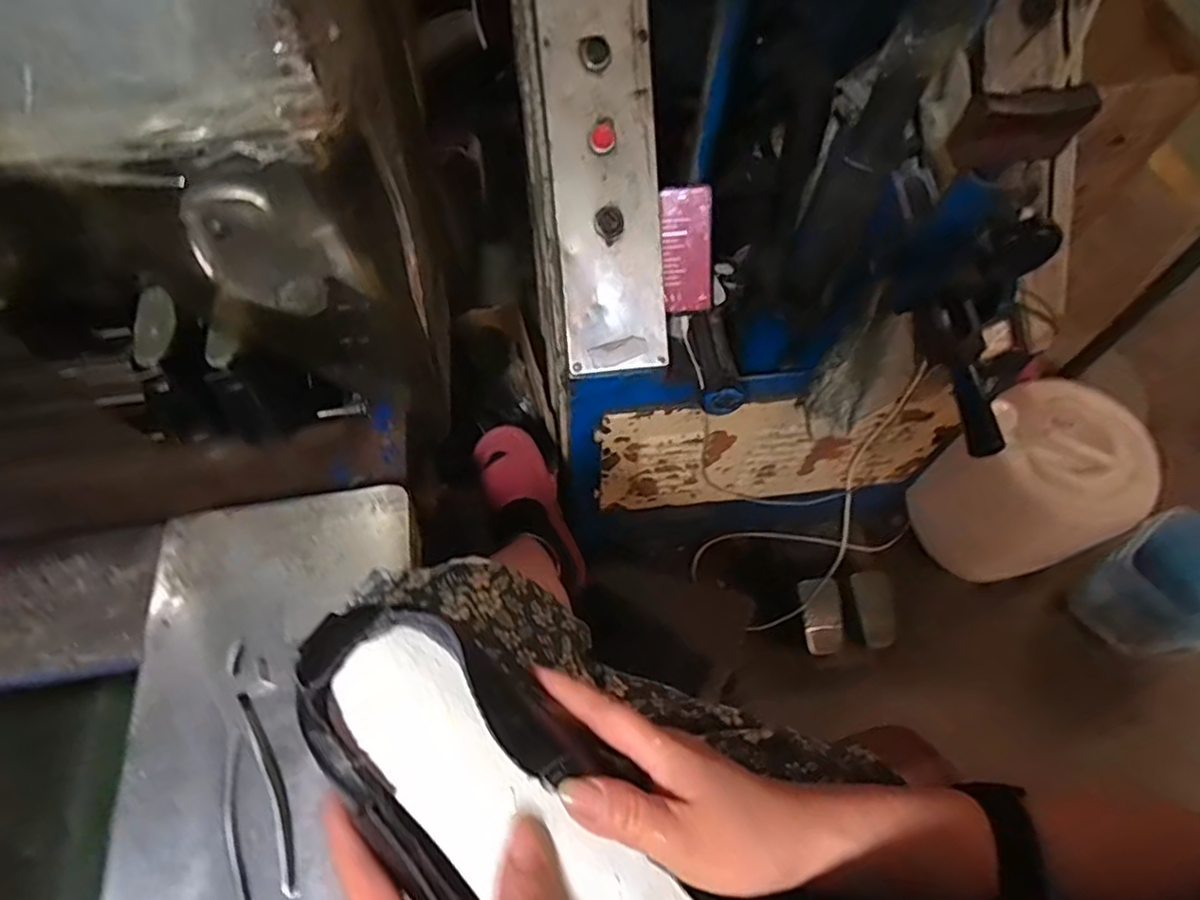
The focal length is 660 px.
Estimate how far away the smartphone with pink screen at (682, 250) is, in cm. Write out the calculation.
Endpoints: (685, 186), (687, 314)
Actual size ≈ 16.6 cm
Size in the image = sqrt((687 - 685)^2 + (314 - 186)^2) = 128 px
Depth = focal length * actual size / size in the image = 660 * 16.6 / 128 = 85.6 cm
